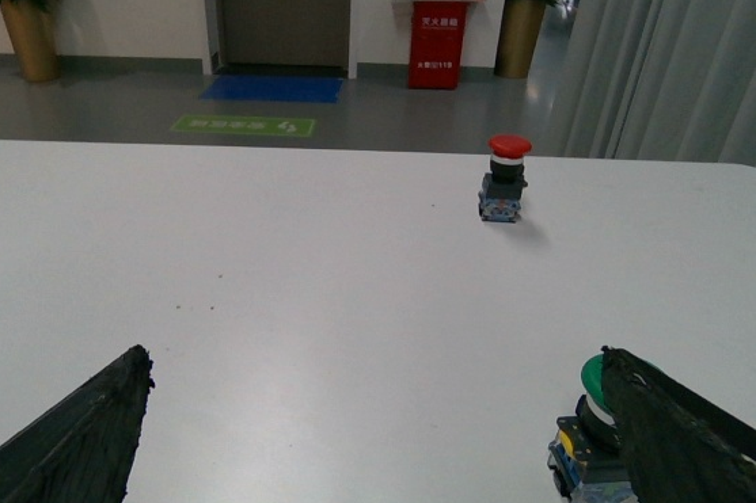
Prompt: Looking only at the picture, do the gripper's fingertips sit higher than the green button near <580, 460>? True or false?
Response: true

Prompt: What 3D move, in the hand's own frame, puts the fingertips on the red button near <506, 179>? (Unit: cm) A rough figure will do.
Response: 15 cm to the right, 12 cm down, 37 cm forward

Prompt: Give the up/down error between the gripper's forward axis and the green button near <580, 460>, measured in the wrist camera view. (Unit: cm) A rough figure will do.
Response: 13 cm down

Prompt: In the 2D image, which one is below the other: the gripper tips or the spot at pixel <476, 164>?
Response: the gripper tips

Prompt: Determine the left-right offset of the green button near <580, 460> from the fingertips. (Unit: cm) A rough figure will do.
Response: 10 cm to the right

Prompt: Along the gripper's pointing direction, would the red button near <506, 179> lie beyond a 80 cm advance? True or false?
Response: false

